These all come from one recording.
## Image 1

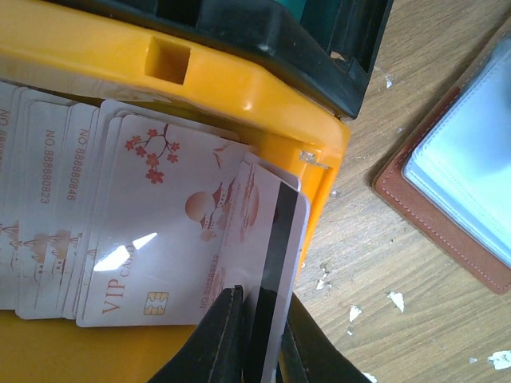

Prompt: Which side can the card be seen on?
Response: Left.

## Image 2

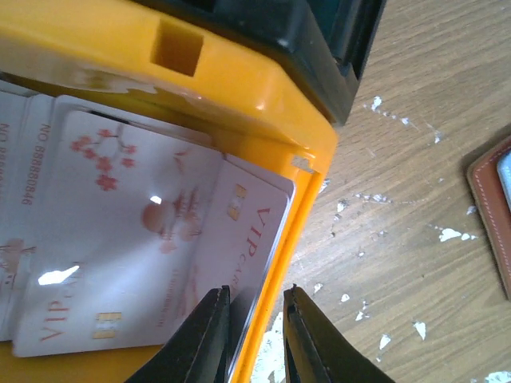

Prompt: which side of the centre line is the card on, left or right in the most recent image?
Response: Left.

